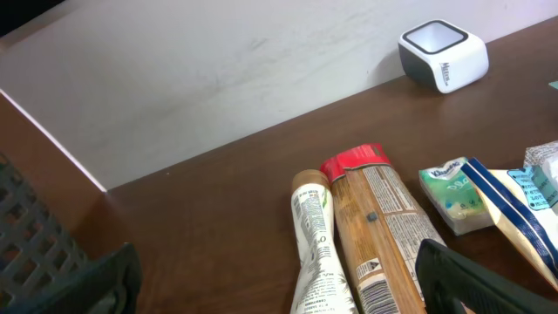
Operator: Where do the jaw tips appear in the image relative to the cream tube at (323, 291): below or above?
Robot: Above
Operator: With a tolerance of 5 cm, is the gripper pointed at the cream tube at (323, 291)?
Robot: Nope
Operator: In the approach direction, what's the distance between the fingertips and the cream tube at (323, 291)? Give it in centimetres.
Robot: 8.1 cm
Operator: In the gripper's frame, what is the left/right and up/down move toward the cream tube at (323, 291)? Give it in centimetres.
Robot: Right by 3.4 cm; down by 11.9 cm
